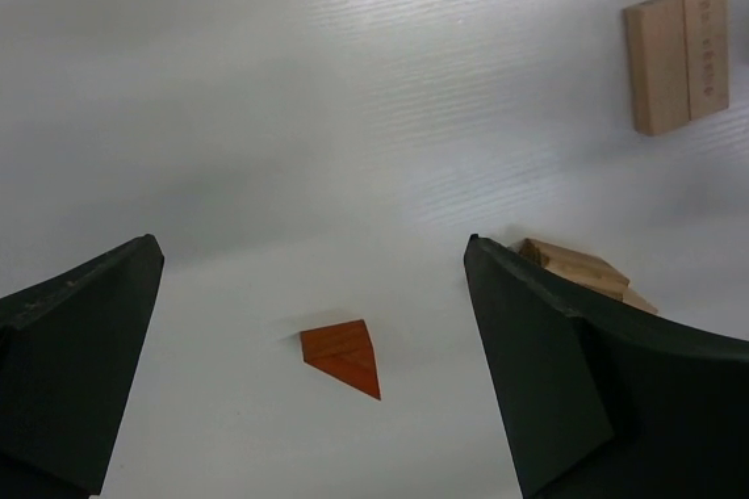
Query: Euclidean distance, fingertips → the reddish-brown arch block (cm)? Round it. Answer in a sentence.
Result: I estimate 17 centimeters.
